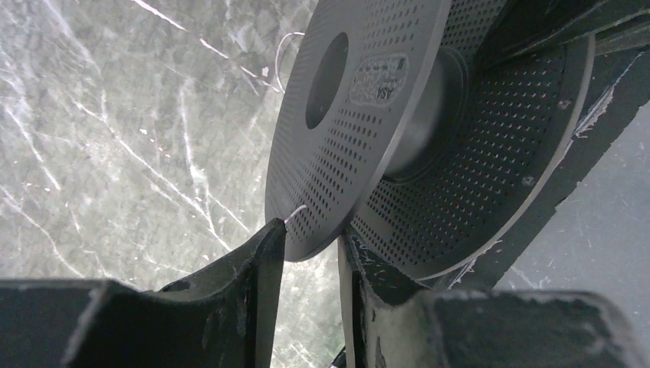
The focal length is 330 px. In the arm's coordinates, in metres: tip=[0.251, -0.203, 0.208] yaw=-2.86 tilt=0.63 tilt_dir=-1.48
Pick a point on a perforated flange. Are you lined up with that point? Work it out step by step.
Perforated flange: at (352, 96)
Going straight down, the gripper lands at: (310, 224)
Gap right in the picture ≈ 0.018 m
Gap up in the picture ≈ 0.056 m
Picture right, in the arm's axes = (cos(yaw), sin(yaw)) = (cos(-2.86), sin(-2.86)) = (-0.961, -0.278)
Picture up, in the arm's axes = (-sin(yaw), cos(yaw)) = (0.278, -0.961)
Move = gap right × picture right + gap up × picture up = 0.018 × (-0.961, -0.278) + 0.056 × (0.278, -0.961) = (-0.002, -0.059) m
New position = tip + move = (0.251, -0.203) + (-0.002, -0.059) = (0.249, -0.262) m
Distance to move = √((-0.002)² + (-0.059)²) = 0.059 m
Lined up (within 0.02 m)? 0.059 ≥ 0.02, so no
